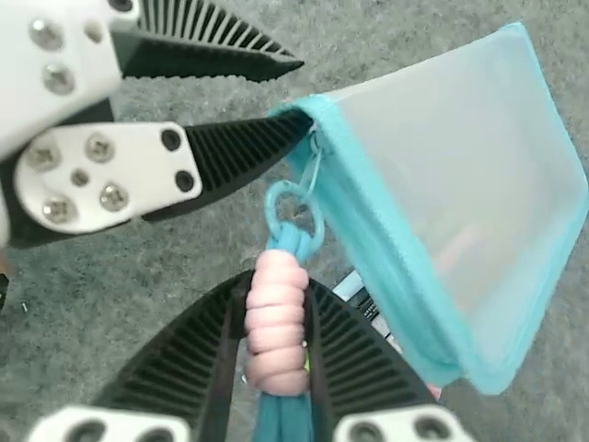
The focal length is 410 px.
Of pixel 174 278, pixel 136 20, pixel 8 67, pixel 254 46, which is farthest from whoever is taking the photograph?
pixel 174 278

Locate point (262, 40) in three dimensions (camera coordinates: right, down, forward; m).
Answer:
(-0.013, -0.057, 0.131)

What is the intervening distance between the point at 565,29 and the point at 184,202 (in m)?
0.322

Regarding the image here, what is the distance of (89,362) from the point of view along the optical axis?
0.228 m

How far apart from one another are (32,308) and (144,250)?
0.065 metres

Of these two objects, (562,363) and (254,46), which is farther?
(562,363)

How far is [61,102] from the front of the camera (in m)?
0.078

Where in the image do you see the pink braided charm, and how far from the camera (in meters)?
[276, 328], 0.108 meters

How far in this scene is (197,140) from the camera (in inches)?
4.48

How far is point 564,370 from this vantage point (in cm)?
26.7

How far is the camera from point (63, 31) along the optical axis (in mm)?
79

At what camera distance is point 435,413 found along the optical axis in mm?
77

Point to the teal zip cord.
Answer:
(286,244)

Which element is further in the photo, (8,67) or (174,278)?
(174,278)

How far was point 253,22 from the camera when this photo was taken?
0.263 m

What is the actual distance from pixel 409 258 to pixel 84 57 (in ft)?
0.339

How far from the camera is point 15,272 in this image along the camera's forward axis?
227 mm

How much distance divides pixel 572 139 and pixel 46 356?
35.6 centimetres

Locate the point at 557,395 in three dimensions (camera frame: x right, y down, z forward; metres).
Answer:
(0.162, 0.111, 0.264)
